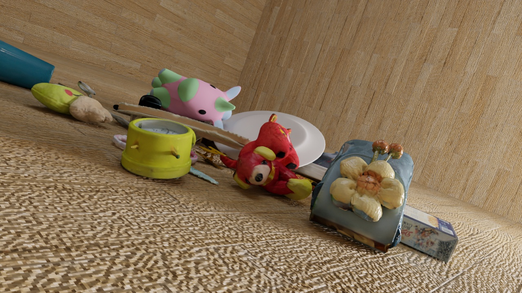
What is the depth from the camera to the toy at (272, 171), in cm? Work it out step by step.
Opposite edges: (235, 165), (311, 182)
True span across the line of sight ≈ 11.7 cm
Span in the image = √((311 − 235)² + (182 − 165)²) = 78 px
Focal length ≈ 370 px
Depth = focal length × true span ÷ span in the image = 370 × 11.7 ÷ 78 = 55.5 cm
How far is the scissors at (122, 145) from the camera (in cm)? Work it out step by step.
Opposite edges: (113, 142), (217, 181)
True span across the line of sight ≈ 16.0 cm
Span in the image = √((217 − 113)² + (181 − 142)²) = 111 px
Depth = focal length × true span ÷ span in the image = 370 × 16.0 ÷ 111 = 53.3 cm
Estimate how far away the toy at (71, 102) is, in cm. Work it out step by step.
Opposite edges: (31, 87), (112, 118)
True span across the line of sight ≈ 14.1 cm
Span in the image = √((112 − 31)² + (118 − 87)²) = 87 px
Depth = focal length × true span ÷ span in the image = 370 × 14.1 ÷ 87 = 60.0 cm
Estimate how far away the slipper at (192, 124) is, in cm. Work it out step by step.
Opposite edges: (118, 103), (246, 144)
True span across the line of sight ≈ 25.5 cm
Span in the image = √((246 − 118)² + (144 − 103)²) = 134 px
Depth = focal length × true span ÷ span in the image = 370 × 25.5 ÷ 134 = 70.4 cm
